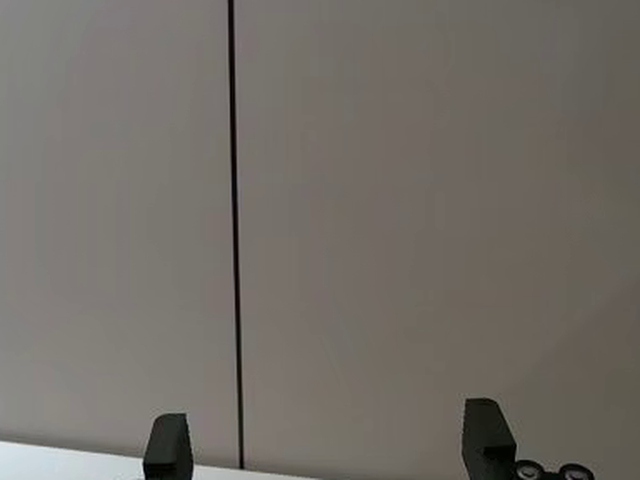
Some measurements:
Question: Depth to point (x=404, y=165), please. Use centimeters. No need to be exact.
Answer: 48 cm.

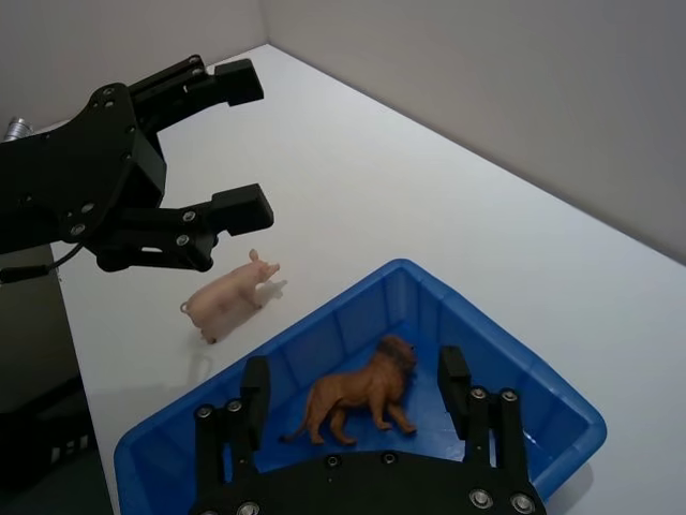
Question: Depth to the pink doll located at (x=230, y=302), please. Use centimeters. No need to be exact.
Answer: 38 cm.

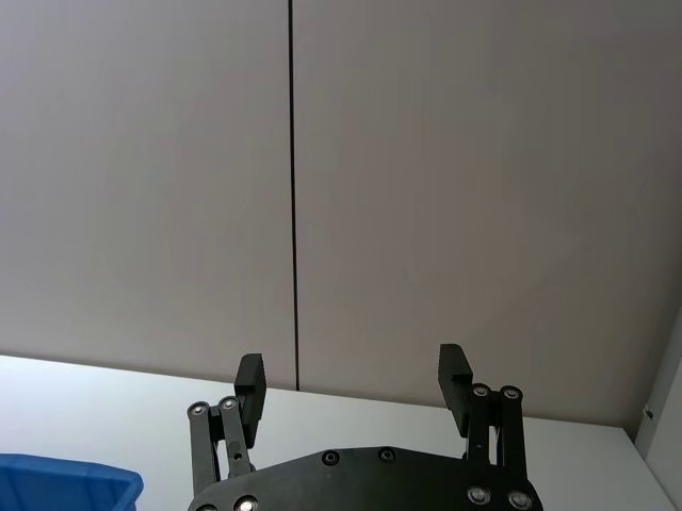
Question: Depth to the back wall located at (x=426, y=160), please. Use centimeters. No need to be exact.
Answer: 45 cm.

